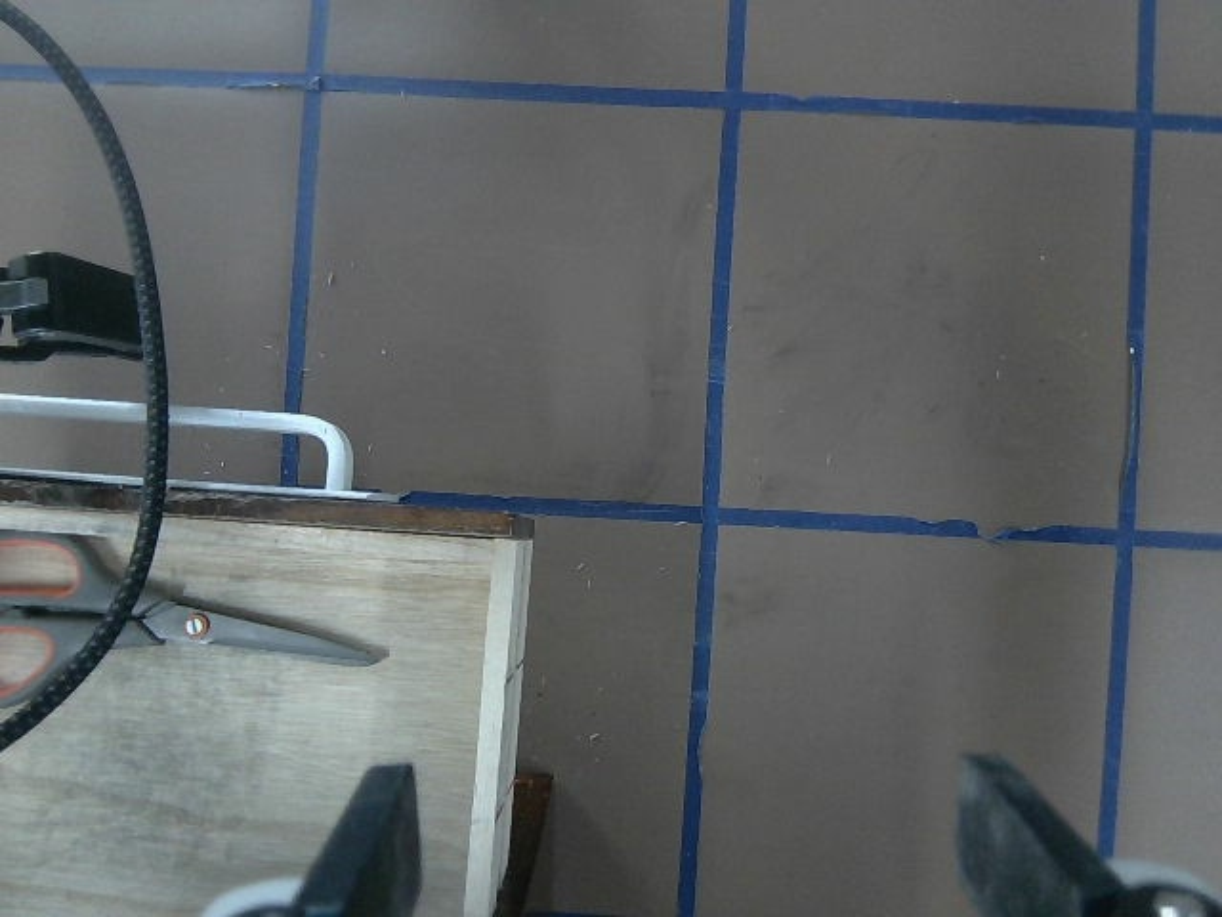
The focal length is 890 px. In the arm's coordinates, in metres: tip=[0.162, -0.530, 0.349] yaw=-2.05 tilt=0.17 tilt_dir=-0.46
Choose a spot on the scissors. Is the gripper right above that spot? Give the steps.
Scissors: at (48, 619)
Spot straight below the gripper: (645, 601)
Error right in the image ≈ -0.264 m
Error up in the image ≈ 0.010 m, ignoring height (the point only appears below the landing spot because of the viewpoint)
Image right, in the arm's axes = (cos(yaw), sin(yaw)) = (cos(-2.05), sin(-2.05)) = (-0.461, -0.887)
Image up, in the arm's axes = (-sin(yaw), cos(yaw)) = (0.887, -0.461)
Move = error right × image right + error up × image up = -0.264 × (-0.461, -0.887) + 0.010 × (0.887, -0.461) = (0.131, 0.230) m
Target = tip + move = (0.162, -0.530) + (0.131, 0.230) = (0.293, -0.300) m
Length of the move = √(0.131² + 0.230²) = 0.265 m
Lined up (within 0.02 m)? 0.265 ≥ 0.02, so no
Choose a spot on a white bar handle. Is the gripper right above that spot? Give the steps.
White bar handle: at (104, 409)
Spot straight below the gripper: (645, 601)
Error right in the image ≈ -0.225 m
Error up in the image ≈ 0.099 m
Image right, in the arm's axes = (cos(yaw), sin(yaw)) = (cos(-2.05), sin(-2.05)) = (-0.461, -0.887)
Image up, in the arm's axes = (-sin(yaw), cos(yaw)) = (0.887, -0.461)
Move = error right × image right + error up × image up = -0.225 × (-0.461, -0.887) + 0.099 × (0.887, -0.461) = (0.192, 0.154) m
Target = tip + move = (0.162, -0.530) + (0.192, 0.154) = (0.354, -0.376) m
Length of the move = √(0.192² + 0.154²) = 0.246 m
Lined up (within 0.02 m)? 0.246 ≥ 0.02, so no
